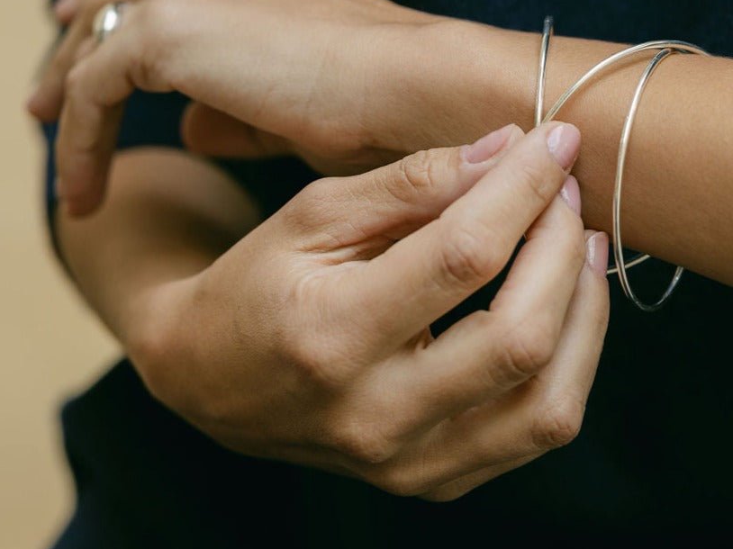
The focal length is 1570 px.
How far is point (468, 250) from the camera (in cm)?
31.7
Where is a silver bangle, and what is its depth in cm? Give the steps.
Location: (624, 140)
Edge pixels: (548, 16), (640, 308)
Size in pixels = √((640 - 548)² + (308 - 16)²) = 306 px
Physical size ≈ 6.8 cm
Distance from the camera = focal length × physical size / size in pixels = 1570 × 6.8 / 306 = 34.9 cm
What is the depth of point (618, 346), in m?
0.409
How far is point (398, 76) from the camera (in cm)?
36.6
